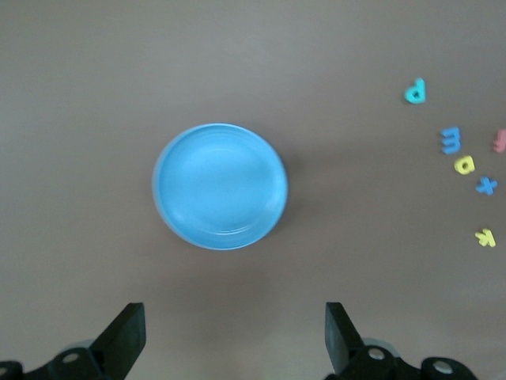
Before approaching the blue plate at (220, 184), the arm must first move 5 cm to the left and 5 cm up.
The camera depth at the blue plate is 48 cm.
